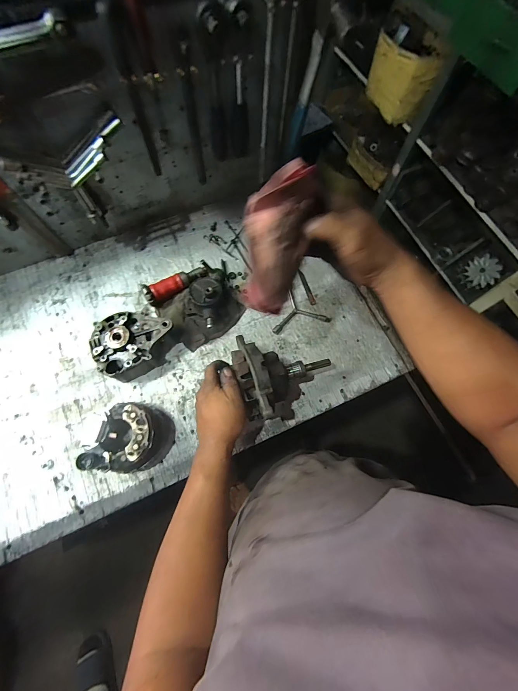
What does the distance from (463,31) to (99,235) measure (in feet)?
3.497

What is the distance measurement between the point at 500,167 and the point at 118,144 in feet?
3.703

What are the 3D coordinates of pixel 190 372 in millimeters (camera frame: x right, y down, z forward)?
(-142, 55, 621)

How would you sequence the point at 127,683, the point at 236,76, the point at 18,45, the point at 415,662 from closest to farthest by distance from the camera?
1. the point at 415,662
2. the point at 127,683
3. the point at 18,45
4. the point at 236,76

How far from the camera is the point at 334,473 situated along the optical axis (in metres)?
0.391

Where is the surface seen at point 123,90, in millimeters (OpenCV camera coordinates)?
(-214, -402, 469)

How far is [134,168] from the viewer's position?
1.983 feet

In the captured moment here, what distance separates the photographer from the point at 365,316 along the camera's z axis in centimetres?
66.2

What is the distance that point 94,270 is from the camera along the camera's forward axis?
70.4 centimetres

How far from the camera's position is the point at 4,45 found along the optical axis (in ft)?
1.211

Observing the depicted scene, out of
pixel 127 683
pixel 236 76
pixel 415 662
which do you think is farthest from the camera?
pixel 236 76

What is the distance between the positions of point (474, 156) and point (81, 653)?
2.262m

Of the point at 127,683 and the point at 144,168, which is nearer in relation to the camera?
the point at 127,683

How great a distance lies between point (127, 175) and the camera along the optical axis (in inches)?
24.12

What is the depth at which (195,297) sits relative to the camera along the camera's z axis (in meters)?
0.614

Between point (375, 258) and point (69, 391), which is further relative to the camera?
point (69, 391)

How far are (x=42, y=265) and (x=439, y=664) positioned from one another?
89.7 cm

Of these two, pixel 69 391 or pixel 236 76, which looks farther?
pixel 69 391

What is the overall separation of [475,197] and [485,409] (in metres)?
1.021

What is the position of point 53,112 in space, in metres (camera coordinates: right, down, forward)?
(-0.333, -0.378, 0.484)

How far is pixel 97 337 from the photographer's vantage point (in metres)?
0.582

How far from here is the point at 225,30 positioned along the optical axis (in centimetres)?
44.3

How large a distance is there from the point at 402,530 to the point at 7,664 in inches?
63.77
